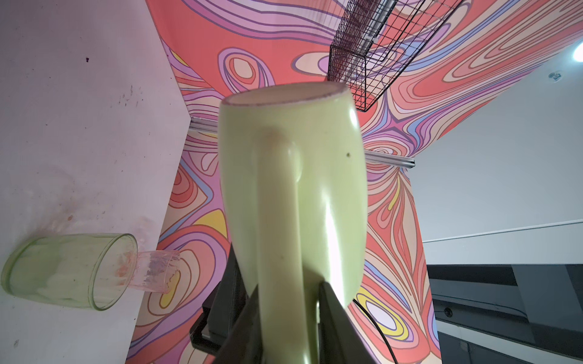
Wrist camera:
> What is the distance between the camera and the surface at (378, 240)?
77.4 cm
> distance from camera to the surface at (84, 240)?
23.9 cm
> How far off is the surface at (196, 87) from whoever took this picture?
62.5 cm
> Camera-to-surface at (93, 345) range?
36.3 cm
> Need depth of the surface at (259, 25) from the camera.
46.2 cm
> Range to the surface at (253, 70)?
56.9 cm
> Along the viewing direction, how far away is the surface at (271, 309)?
6.5 cm
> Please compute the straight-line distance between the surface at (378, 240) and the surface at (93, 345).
79.6 cm
